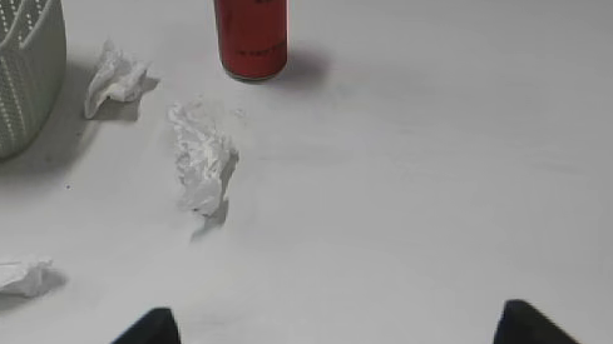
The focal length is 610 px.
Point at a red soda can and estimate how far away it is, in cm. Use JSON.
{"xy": [247, 14], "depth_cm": 43.8}
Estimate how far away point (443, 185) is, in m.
0.426
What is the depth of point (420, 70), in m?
0.506
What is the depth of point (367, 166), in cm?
43.4
